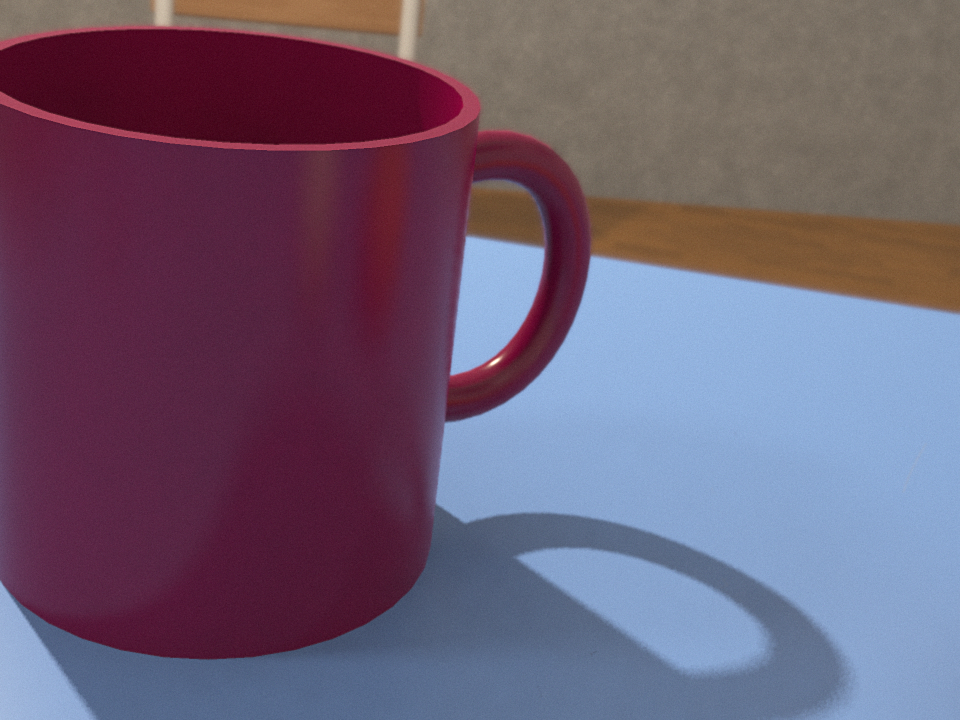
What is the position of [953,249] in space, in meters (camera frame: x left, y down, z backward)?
(-1.211, -0.283, -3.279)

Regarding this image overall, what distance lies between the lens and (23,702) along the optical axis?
20.3cm

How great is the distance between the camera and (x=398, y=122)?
0.251m

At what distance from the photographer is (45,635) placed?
219 millimetres

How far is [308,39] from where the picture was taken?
25.6 centimetres

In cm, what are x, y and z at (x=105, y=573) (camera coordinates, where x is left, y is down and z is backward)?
(6.2, 3.5, -21.2)

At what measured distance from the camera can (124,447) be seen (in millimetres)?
201

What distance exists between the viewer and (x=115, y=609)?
214mm

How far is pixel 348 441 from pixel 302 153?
5.0 cm

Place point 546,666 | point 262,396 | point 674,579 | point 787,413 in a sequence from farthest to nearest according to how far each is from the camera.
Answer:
point 787,413, point 674,579, point 546,666, point 262,396

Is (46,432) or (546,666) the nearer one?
(46,432)

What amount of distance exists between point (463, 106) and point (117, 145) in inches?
2.51

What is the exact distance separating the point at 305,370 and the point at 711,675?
9.3 centimetres

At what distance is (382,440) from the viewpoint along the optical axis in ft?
0.709

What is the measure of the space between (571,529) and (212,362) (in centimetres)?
10.2

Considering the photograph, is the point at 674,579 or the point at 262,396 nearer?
the point at 262,396

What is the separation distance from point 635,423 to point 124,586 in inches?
5.73

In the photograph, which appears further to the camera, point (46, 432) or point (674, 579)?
point (674, 579)

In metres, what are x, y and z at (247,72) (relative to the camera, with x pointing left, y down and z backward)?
(0.047, -0.058, -0.258)

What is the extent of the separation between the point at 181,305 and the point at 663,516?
12.9 cm

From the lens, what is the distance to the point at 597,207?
3259 millimetres

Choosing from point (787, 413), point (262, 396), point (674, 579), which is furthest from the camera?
point (787, 413)

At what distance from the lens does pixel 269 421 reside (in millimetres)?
201
